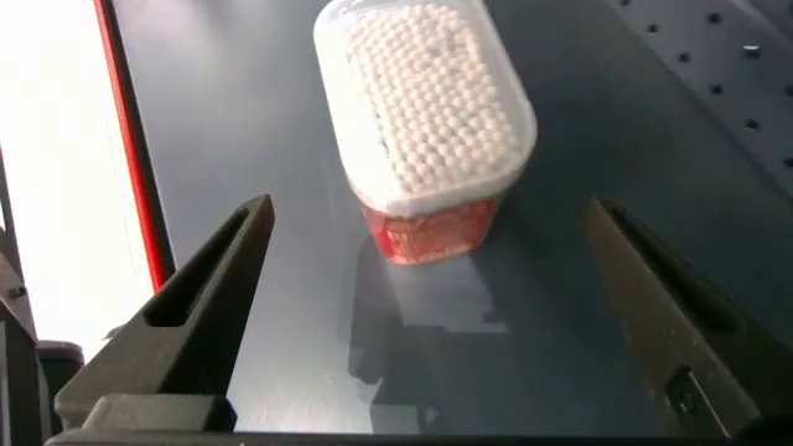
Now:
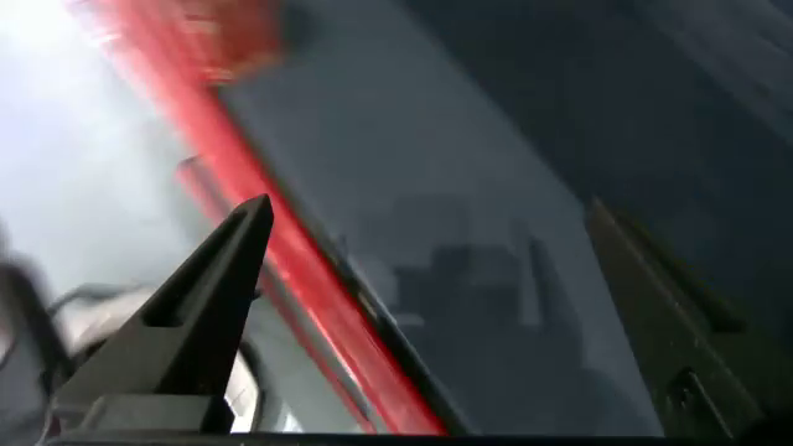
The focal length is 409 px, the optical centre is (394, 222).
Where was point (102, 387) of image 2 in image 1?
on the gripper
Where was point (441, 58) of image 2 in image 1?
[470, 300]
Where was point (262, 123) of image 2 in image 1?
hidden
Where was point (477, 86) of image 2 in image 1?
[514, 356]
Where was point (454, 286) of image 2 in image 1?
out of view
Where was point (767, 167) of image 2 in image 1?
out of view
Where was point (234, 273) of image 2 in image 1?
on the gripper
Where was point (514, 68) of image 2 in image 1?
[578, 329]
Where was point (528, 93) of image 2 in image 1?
[592, 379]
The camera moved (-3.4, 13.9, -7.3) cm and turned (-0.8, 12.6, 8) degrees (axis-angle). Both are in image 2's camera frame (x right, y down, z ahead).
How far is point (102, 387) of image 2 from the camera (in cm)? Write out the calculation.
Same point in image 1: it moves with the camera, so can't triangulate
Estimated depth ≈ 6.5 cm
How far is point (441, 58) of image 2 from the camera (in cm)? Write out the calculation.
Same point in image 1: (470, 300)
Lens distortion: small
Corrected for the turn = (470, 300) rotated by (0.8, -12.6, -8) degrees = (389, 288)
Shift in y = 288 − 58 = 230 px
Pixels from centre = 288 − 222 = 66 px
Depth = (focal length × move down − pixels from centre × move ahead) ÷ shift = (409 × 13.9 − 66 × (-7.3)) ÷ 230 = (5685.1 − (-481.8)) ÷ 230 = 6166.9 ÷ 230 = 26.8 cm
